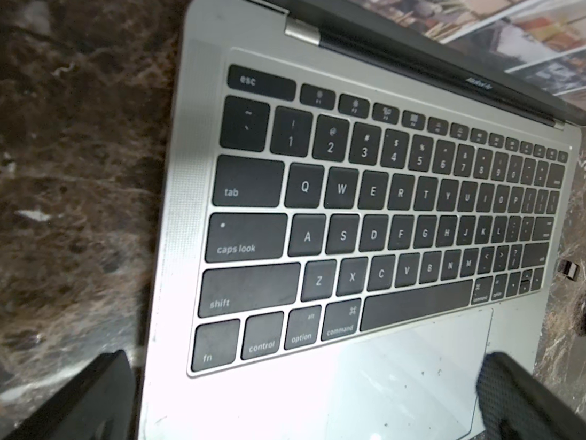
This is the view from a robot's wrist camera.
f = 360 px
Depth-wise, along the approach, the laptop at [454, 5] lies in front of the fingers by 65 millimeters.
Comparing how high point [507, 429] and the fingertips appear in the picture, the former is lower.
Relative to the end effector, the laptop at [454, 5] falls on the right.
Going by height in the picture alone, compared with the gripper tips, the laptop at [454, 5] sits higher.
